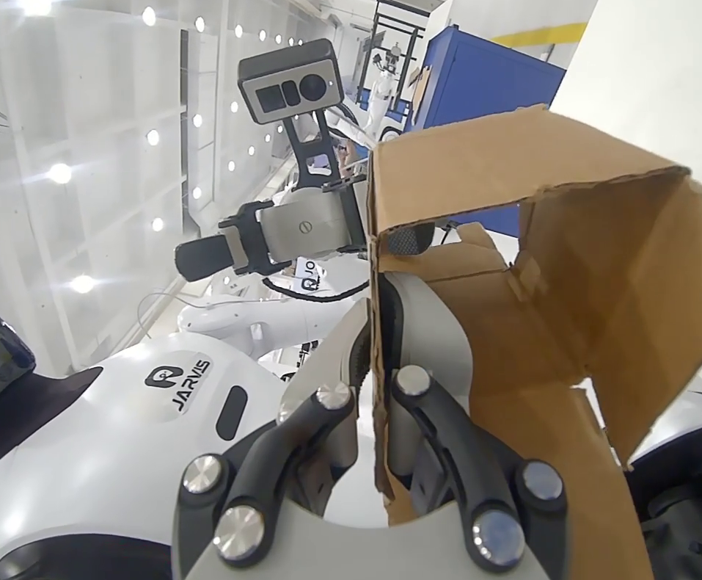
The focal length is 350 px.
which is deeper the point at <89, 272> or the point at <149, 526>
The point at <89, 272>, it's more distant.
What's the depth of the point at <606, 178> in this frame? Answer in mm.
The camera is 84 mm from the point at <606, 178>.
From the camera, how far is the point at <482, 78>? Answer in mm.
The camera is 1135 mm from the point at <482, 78>.
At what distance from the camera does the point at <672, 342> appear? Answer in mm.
99 mm.
